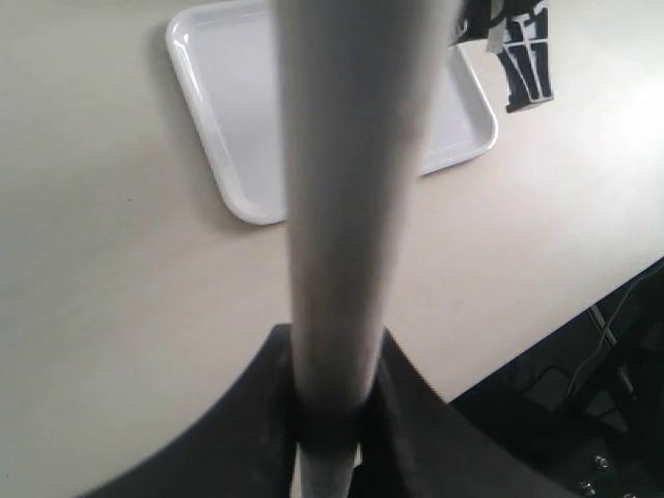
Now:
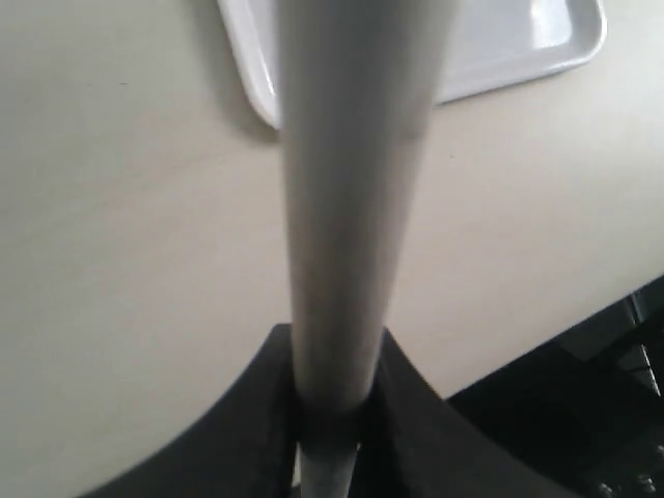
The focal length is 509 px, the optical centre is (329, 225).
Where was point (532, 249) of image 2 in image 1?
[467, 301]
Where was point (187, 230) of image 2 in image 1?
[181, 307]
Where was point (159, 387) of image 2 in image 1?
[162, 440]
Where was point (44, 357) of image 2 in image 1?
[69, 419]
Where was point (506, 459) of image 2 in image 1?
on the gripper
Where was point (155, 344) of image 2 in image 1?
[158, 403]
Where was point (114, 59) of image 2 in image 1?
[123, 184]
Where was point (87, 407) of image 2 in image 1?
[104, 460]
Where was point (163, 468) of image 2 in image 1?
on the gripper
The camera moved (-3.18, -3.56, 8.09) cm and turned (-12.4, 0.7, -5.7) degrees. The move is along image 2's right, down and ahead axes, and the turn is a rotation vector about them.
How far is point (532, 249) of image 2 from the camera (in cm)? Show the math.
Same point in image 1: (467, 301)
Lens distortion: small
Without the rotation = (467, 301) rotated by (12.4, -0.7, 5.7) degrees = (456, 203)
Shift in x = 456 - 532 = -76 px
Pixels from centre = 456 - 329 = 127 px
Depth = (focal length * move right - pixels from centre * move ahead) / shift = (509 * (-3.18) - 127 * 8.09) / (-76) = (-1618.62 - 1027.43) / (-76) = -2646.05 / (-76) = 34.8 cm
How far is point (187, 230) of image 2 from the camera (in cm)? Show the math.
Same point in image 1: (181, 307)
Lens distortion: small
Without the rotation = (181, 307) rotated by (12.4, -0.7, 5.7) degrees = (174, 181)
Shift in y = 181 - 230 = -49 px
Pixels from centre = 181 - 225 = -44 px
Depth = (focal length * move down - pixels from centre * move ahead) / shift = (509 * (-3.56) - (-44) * 8.09) / (-49) = (-1812.04 - (-355.96)) / (-49) = -1456.08 / (-49) = 29.7 cm
